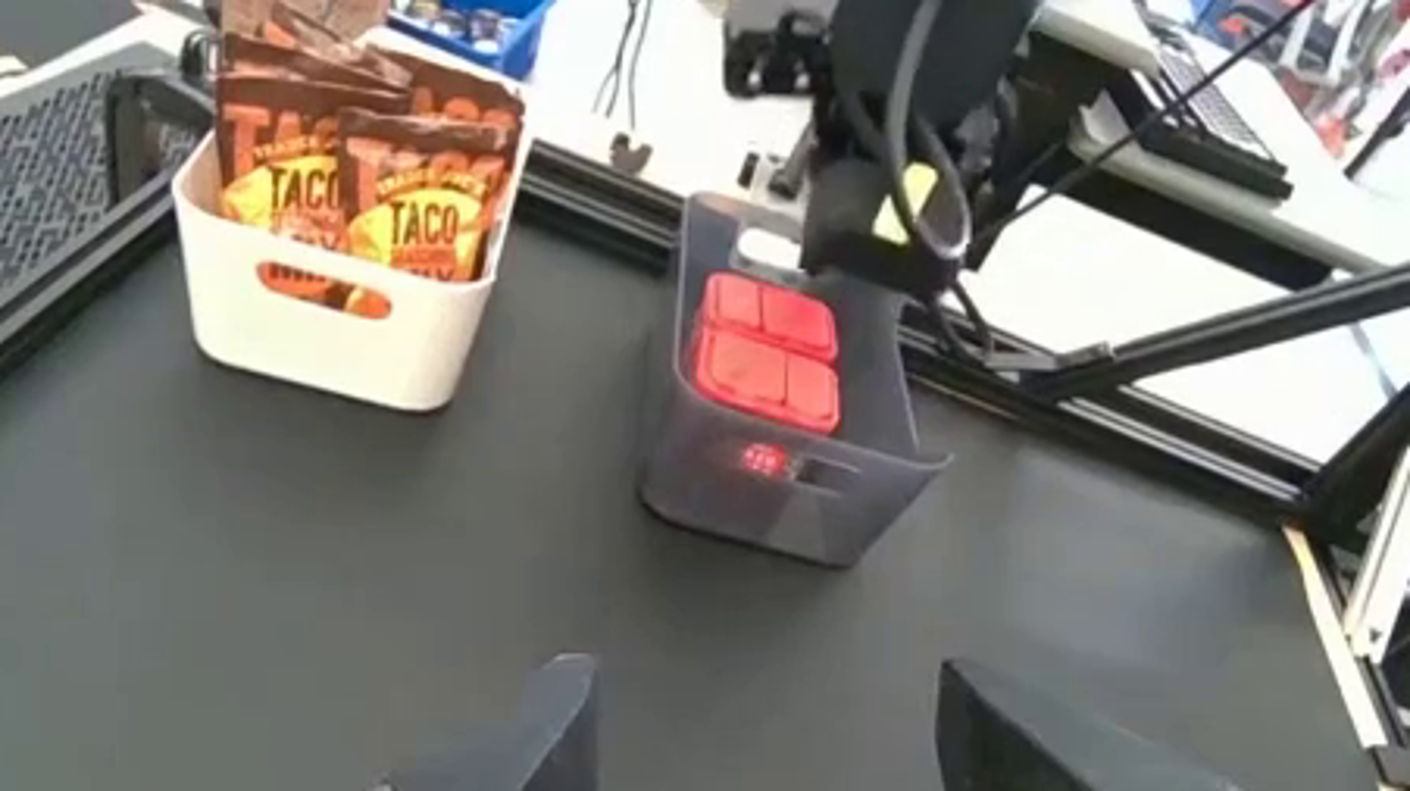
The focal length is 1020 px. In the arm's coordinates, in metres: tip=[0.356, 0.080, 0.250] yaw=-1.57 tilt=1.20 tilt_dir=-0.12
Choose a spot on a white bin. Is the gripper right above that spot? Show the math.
White bin: pixel (332, 326)
Spot straight below the gripper: below the image
Gap right in the image ≈ -0.112 m
Gap up in the image ≈ 0.324 m
Image right, in the arm's axes = (cos(yaw), sin(yaw)) = (cos(-1.57), sin(-1.57)) = (0.001, -1.000)
Image up, in the arm's axes = (-sin(yaw), cos(yaw)) = (1.000, 0.001)
Move = gap right × image right + gap up × image up = -0.112 × (0.001, -1.000) + 0.324 × (1.000, 0.001) = (0.324, 0.112) m
New position = tip + move = (0.356, 0.080) + (0.324, 0.112) = (0.680, 0.192) m
Length of the move = √(0.324² + 0.112²) = 0.343 m
Lined up (within 0.02 m)? 0.343 ≥ 0.02, so no
